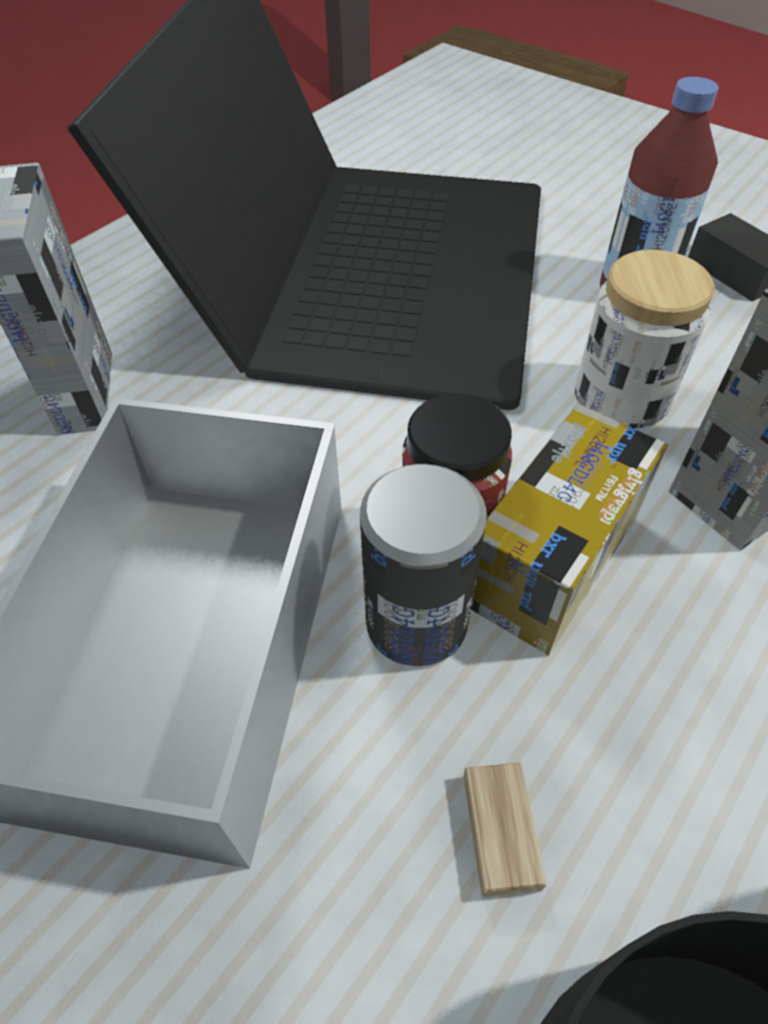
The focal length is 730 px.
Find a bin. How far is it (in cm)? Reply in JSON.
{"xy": [166, 629], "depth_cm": 46.9}
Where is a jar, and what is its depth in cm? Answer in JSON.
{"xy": [643, 336], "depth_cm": 50.3}
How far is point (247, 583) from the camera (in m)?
0.490
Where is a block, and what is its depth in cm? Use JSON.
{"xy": [503, 830], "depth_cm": 38.1}
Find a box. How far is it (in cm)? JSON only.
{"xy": [562, 525], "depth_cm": 42.2}
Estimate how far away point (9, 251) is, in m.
0.454
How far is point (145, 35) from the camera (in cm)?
310.3
